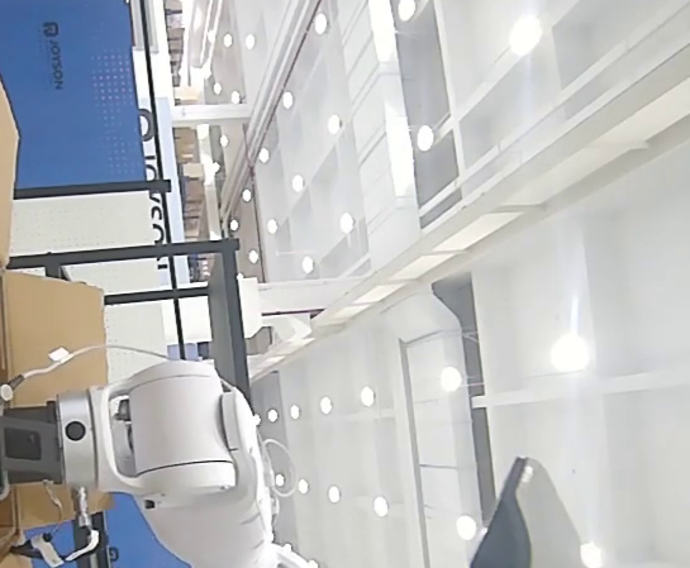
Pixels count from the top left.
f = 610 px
(1) how far away is the surface at (447,483) from the camera in this shot
Answer in meters. Roughly is fine.
Solution: 5.6 meters.
(2) Length of the straight line joining the surface at (572,254) and the surface at (47,147)? Answer in meters. Roughly is fine.
Solution: 3.7 meters.
(3) Which sits in front relative to the camera, the surface at (422,388) or the surface at (572,254)?
Solution: The surface at (572,254).
(4) Determine whether the surface at (320,372) or the surface at (576,82) is closer to the camera.
Solution: The surface at (576,82).
(5) Find the depth of the surface at (47,147). Answer in meters. Roughly is fine.
Solution: 3.2 meters.
